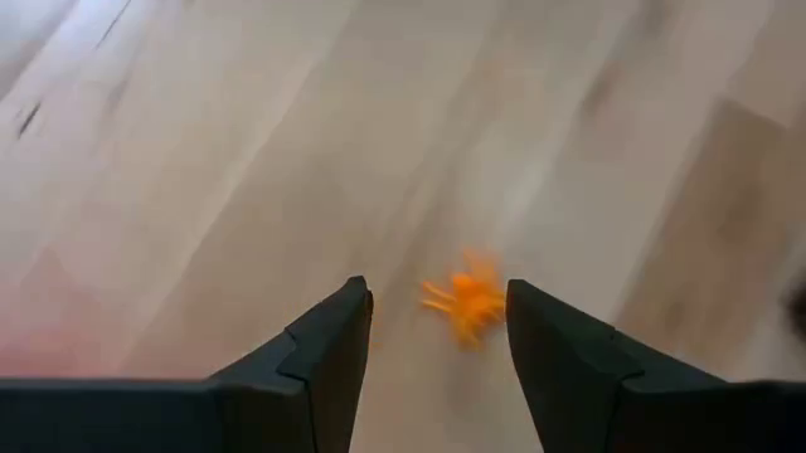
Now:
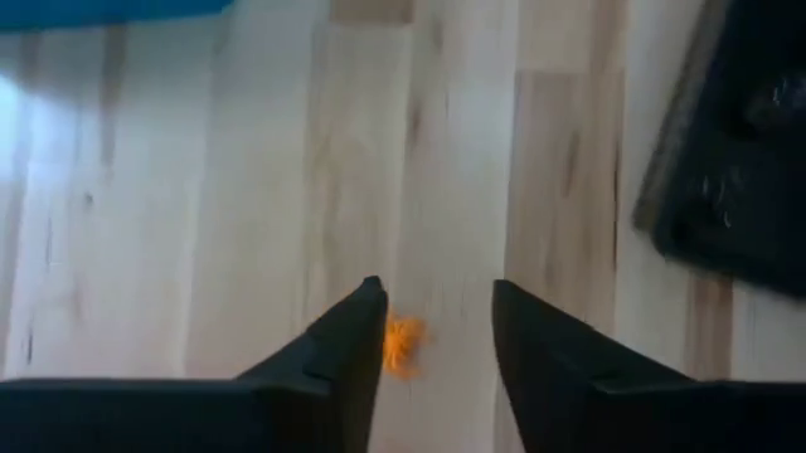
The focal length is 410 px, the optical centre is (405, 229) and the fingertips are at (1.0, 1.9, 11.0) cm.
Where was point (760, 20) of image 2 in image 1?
out of view
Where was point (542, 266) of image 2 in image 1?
[666, 305]
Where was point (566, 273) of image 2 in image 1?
[692, 318]
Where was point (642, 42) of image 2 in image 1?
out of view
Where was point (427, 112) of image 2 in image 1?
[617, 87]
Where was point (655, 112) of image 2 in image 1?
out of view
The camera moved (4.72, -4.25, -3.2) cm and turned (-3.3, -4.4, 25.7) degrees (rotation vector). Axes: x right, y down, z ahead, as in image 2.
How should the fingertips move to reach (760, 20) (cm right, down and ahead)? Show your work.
In image 1: out of view, so can't triangulate
Depth by eye ≈ 15.6 cm
Right of the camera ≈ 13.7 cm
Down from the camera ≈ -8.1 cm
From the fingertips = (right, down, depth) - fingertips = (13.7, -8.1, 15.6) - (1.0, 1.9, 11.0) = (12.7, -10.0, 4.6) cm
If I closed now, would that point be between the fingertips? no
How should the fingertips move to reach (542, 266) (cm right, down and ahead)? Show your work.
In image 1: (666, 305)
Lens distortion: small
Without the rotation = (666, 305) rotated by (3.3, 4.4, -25.7) degrees = (714, 151)
Shift in x = 714 - 542 = 172 px
Pixels from centre = 714 - 405 = 309 px
Depth = (focal length * move right - pixels from centre * move ahead) / shift = (410 * 4.72 - 309 * (-3.2)) / 172 = (1935.2 - (-988.8)) / 172 = 2924 / 172 = 17.0 cm
Right of the camera = (x - centre x) * depth / focal length = (542 - 405) * 17.0 / 410 = 5.7 cm
Down from the camera = (y - centre y) * depth / focal length = (266 - 229) * 17.0 / 410 = 1.5 cm
From the fingertips = (right, down, depth) - fingertips = (5.7, 1.5, 17.0) - (1.0, 1.9, 11.0) = (4.7, -0.4, 6.0) cm
If I closed now, would that point be between the fingertips? no
